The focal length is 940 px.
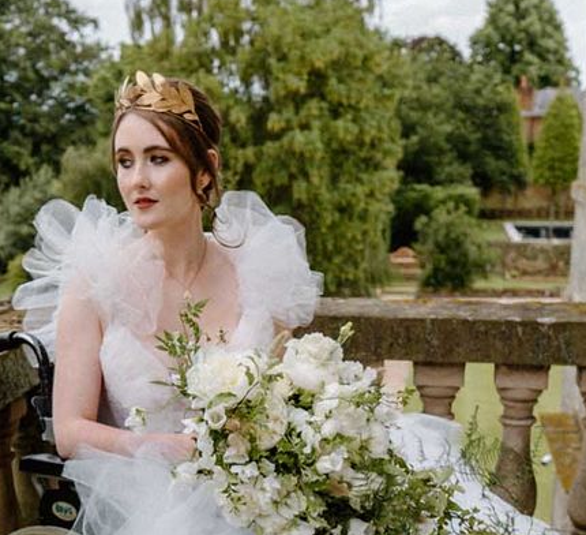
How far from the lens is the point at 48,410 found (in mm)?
2417

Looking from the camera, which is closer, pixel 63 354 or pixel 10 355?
pixel 63 354

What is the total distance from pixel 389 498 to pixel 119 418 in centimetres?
81

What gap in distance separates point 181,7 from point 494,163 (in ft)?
79.1

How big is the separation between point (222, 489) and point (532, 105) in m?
53.4

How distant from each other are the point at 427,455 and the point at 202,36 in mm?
19086

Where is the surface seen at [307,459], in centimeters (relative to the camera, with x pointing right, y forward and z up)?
(3, 173, -36)

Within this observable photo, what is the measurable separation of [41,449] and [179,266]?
0.90m

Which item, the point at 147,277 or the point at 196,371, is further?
the point at 147,277

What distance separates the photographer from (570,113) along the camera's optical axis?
40189mm

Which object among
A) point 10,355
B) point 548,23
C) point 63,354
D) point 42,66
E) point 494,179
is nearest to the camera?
point 63,354

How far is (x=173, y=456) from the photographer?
2144 millimetres

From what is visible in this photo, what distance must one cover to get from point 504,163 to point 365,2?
22.2m

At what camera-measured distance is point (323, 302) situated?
10.8 feet

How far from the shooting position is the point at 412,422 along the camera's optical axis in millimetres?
2644

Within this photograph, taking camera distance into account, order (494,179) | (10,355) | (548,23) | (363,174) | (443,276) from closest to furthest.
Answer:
(10,355), (363,174), (443,276), (494,179), (548,23)

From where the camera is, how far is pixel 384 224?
81.8 ft

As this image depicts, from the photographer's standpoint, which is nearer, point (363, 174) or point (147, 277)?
point (147, 277)

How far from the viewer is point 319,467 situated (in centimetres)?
170

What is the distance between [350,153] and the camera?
21681 mm

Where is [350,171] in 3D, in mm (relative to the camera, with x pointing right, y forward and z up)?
(1302, 21746, 2168)

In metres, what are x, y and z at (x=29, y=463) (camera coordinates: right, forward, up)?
(-0.65, 2.25, -0.48)

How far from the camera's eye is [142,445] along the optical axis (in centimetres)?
214
